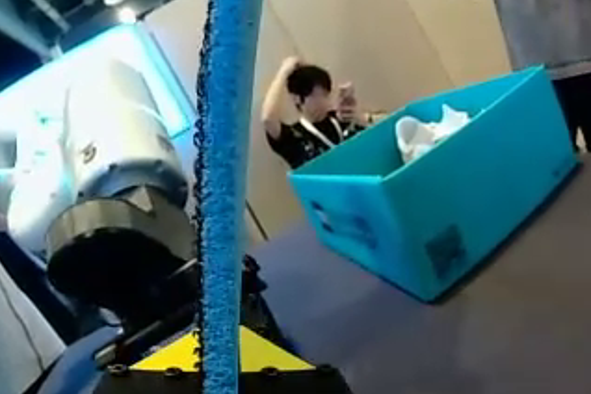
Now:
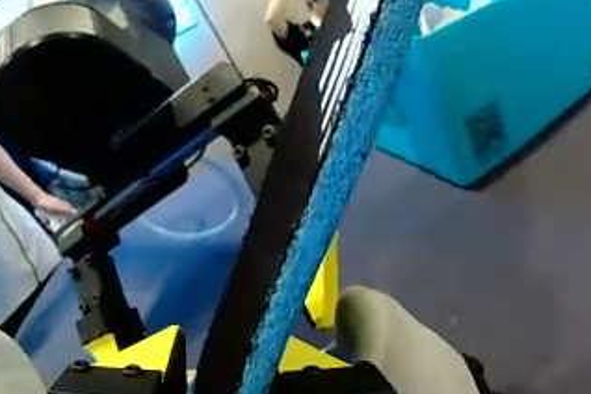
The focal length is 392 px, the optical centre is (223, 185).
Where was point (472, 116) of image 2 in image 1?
[433, 241]
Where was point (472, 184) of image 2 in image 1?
[434, 299]
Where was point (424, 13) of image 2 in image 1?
[400, 130]
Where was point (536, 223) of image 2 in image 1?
[485, 333]
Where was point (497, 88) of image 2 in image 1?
[456, 212]
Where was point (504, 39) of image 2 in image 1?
[464, 165]
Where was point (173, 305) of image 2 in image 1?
out of view
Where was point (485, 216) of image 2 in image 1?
[442, 328]
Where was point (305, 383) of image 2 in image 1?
on the gripper
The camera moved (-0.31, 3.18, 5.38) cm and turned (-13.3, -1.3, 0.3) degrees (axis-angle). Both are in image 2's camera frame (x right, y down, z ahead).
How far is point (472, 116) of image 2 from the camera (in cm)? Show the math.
Match in image 1: (433, 241)
Lens distortion: too large to triangulate
Estimated depth ≈ 28.1 cm
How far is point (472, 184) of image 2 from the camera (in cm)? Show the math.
Match in image 1: (434, 299)
Lens distortion: too large to triangulate
Estimated depth ≈ 30.1 cm
